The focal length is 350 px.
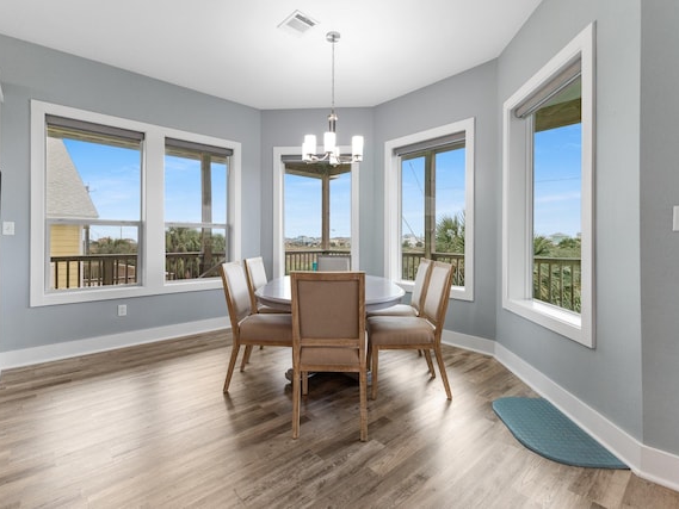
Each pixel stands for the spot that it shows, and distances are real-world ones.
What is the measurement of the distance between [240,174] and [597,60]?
11.8ft

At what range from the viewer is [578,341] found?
2119 millimetres

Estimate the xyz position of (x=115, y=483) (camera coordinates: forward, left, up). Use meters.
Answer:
(1.55, 1.01, -1.03)

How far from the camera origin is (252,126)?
4.47 metres

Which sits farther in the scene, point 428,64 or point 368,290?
point 428,64

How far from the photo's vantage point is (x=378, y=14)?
2.66 meters

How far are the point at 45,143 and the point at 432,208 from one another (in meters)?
3.91

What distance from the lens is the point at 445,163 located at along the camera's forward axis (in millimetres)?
3996

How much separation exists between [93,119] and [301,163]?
2.29 m

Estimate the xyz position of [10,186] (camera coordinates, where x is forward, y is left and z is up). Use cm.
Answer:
(290, 280, 58)

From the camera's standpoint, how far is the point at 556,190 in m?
2.75

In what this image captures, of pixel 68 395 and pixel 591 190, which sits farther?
pixel 68 395

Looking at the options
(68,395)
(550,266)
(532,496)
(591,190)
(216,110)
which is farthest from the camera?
(216,110)

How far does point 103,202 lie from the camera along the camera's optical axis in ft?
11.5

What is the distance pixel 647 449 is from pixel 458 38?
3.07 meters

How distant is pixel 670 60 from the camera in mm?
1612

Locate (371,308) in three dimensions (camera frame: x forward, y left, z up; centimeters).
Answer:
(231, -21, -35)

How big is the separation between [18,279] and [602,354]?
4.35m

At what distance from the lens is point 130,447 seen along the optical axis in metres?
1.82

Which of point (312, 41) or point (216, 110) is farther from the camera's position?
point (216, 110)

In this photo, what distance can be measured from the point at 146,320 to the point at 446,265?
3112mm

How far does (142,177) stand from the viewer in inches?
146

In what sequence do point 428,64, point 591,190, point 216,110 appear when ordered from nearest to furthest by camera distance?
1. point 591,190
2. point 428,64
3. point 216,110
